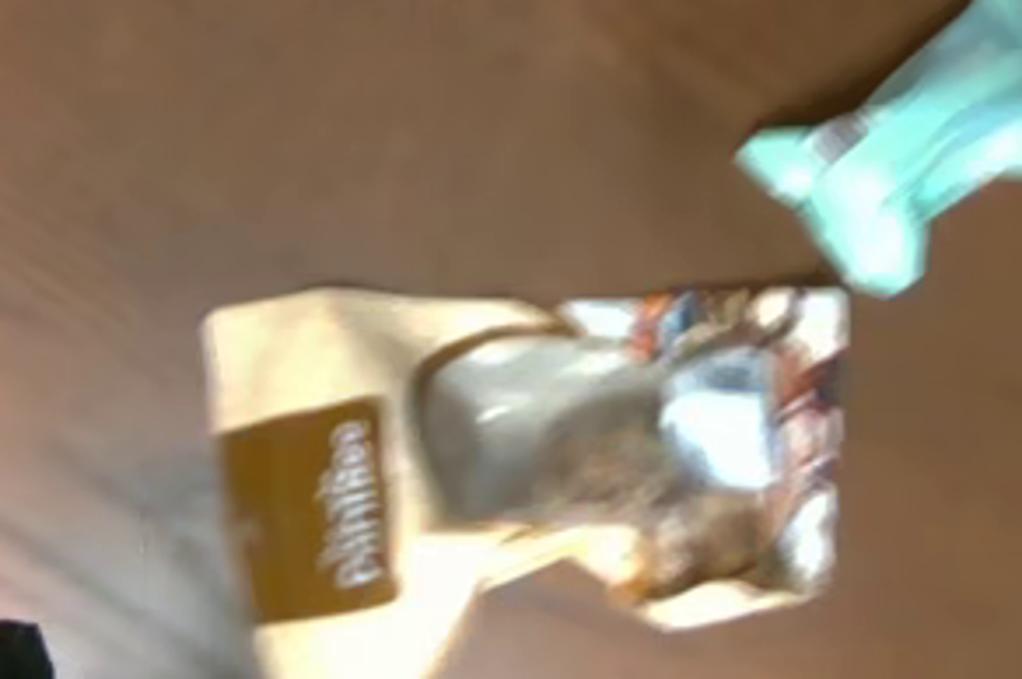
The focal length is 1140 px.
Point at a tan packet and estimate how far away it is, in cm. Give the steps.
Pixel: (474, 442)
Endpoints: (233, 524), (835, 452)
Size in pixels = √((835 - 233)² + (524 - 452)²) = 606 px
True size ≈ 21.4 cm
Distance from the camera = focal length × true size / size in pixels = 1140 × 21.4 / 606 = 40.3 cm
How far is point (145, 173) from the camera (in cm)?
40.9
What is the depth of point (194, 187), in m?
0.410
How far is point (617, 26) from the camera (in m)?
0.432
